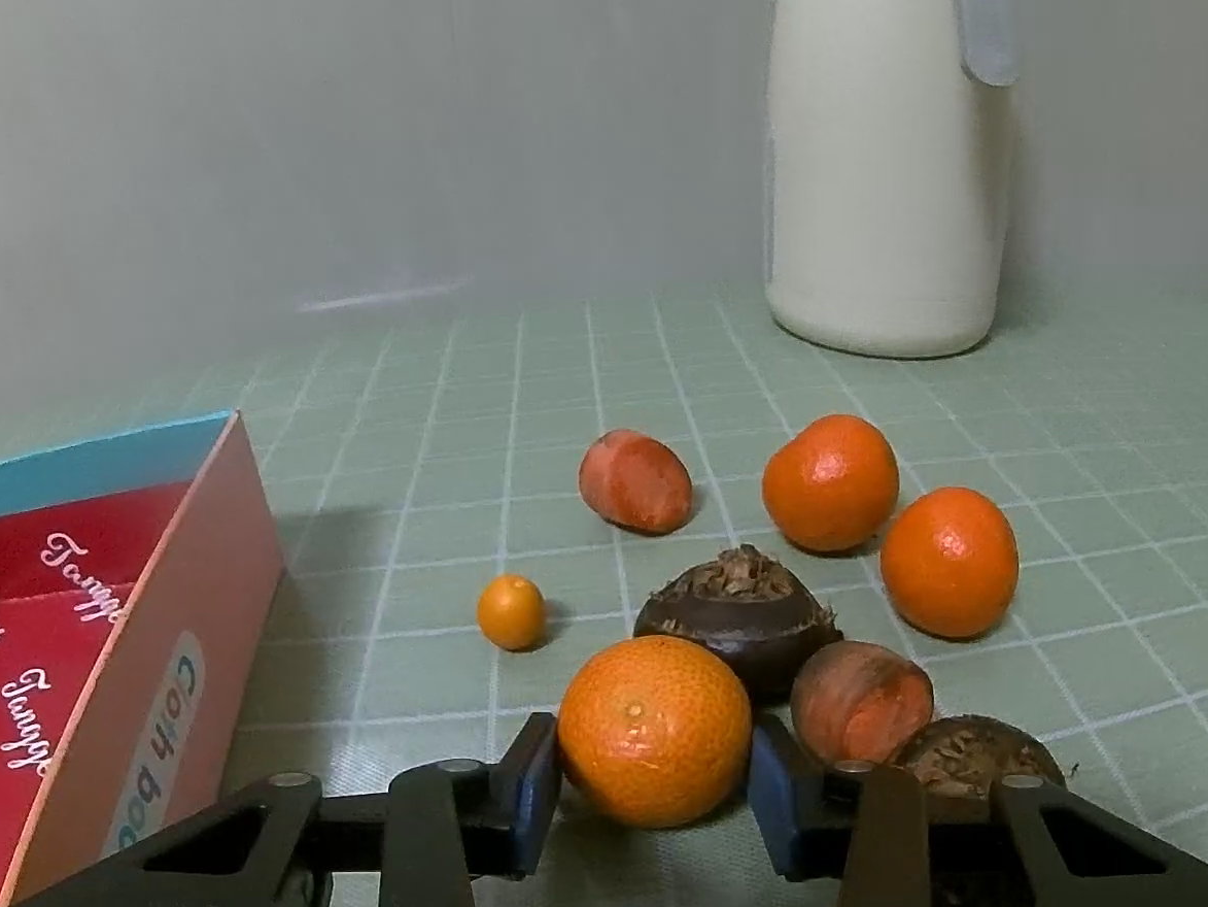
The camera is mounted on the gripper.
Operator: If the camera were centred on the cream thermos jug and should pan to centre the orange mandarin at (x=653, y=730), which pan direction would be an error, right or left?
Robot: right
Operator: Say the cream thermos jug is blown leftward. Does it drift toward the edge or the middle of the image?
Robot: the middle
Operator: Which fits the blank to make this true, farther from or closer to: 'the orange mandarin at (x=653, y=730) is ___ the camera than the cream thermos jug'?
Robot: closer to
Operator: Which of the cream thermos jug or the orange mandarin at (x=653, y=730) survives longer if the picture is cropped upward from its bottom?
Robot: the cream thermos jug
